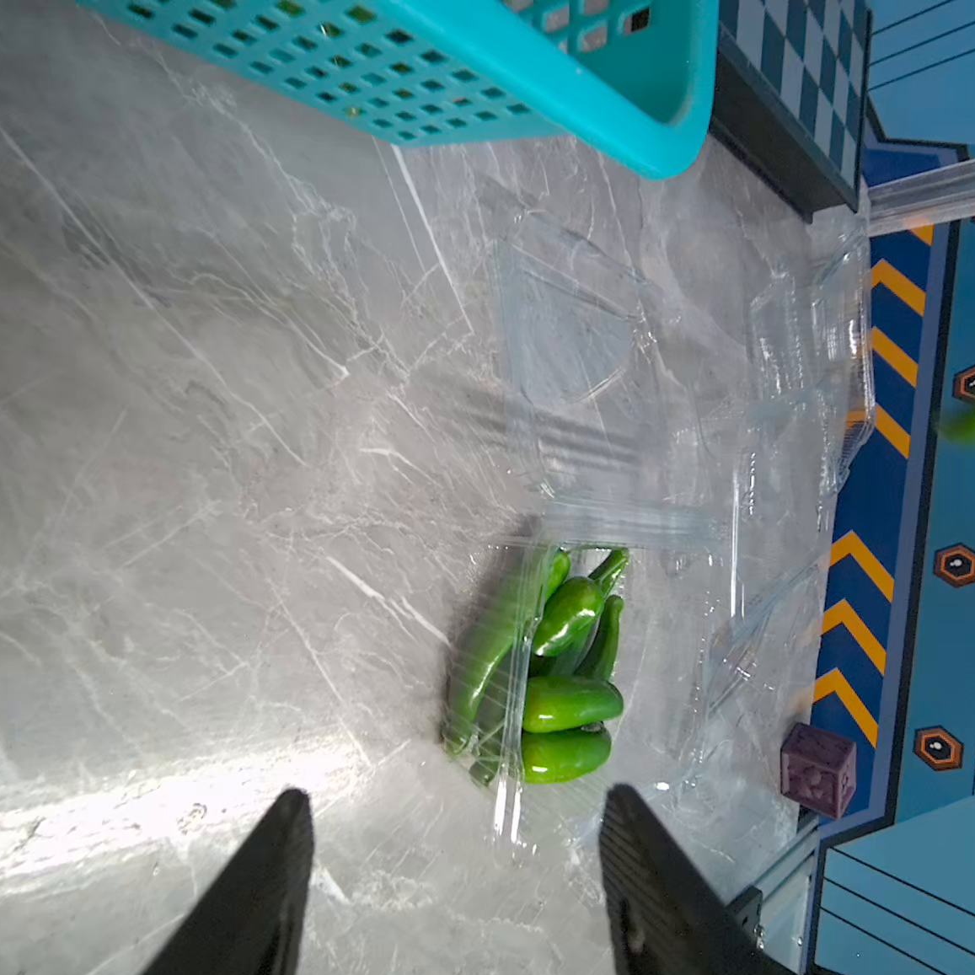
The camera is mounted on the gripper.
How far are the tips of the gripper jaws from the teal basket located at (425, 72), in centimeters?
16.9
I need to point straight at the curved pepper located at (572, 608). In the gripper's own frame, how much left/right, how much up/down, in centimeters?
5.2 right, then 7.8 down
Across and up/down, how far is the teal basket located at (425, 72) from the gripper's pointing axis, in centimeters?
1.0 left, then 11.5 up
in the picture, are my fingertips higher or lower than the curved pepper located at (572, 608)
lower
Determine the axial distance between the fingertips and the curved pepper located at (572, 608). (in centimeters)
15.6
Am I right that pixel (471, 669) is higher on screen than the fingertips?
yes
